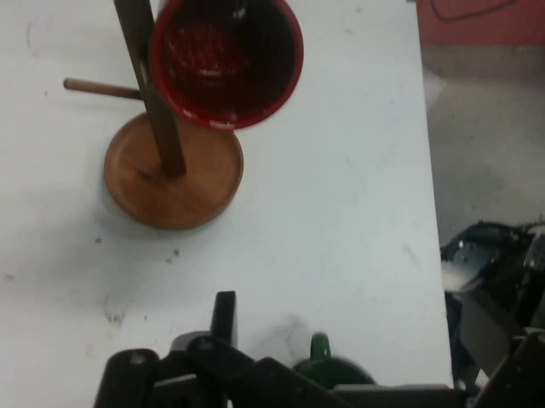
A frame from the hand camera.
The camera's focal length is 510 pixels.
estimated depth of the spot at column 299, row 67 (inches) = 14
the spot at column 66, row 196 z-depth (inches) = 22
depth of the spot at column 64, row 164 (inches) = 22
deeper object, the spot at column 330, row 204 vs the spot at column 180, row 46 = spot at column 330, row 204
